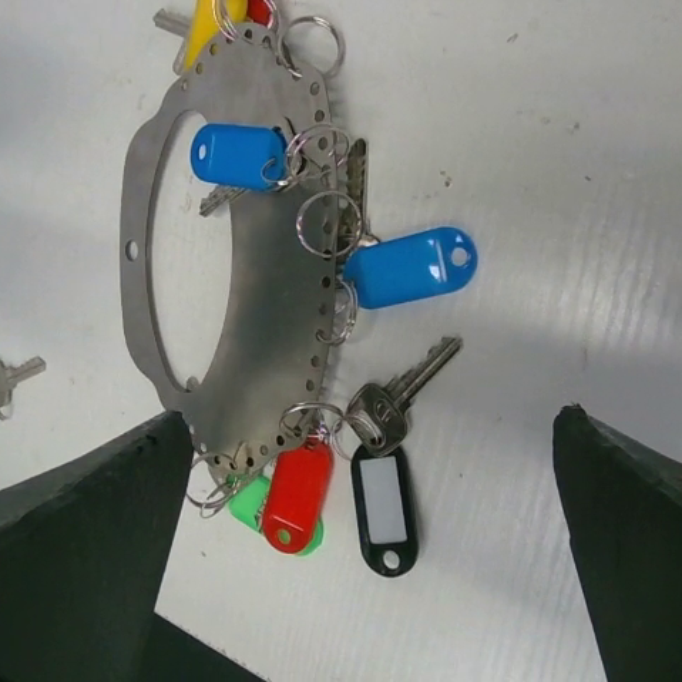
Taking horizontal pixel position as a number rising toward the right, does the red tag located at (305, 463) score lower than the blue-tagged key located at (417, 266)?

Yes.

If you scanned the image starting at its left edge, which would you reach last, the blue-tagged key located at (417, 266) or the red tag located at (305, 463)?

The blue-tagged key.

